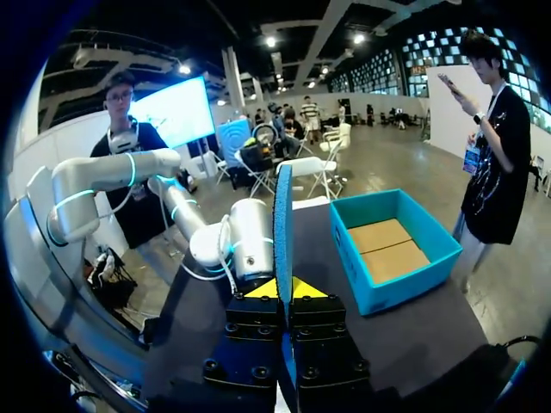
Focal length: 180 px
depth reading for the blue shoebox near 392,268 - 0.48m
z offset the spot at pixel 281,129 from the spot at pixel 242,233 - 2.81m
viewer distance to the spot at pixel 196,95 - 1.33m
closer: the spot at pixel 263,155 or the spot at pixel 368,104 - the spot at pixel 263,155
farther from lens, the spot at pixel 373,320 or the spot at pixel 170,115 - the spot at pixel 170,115
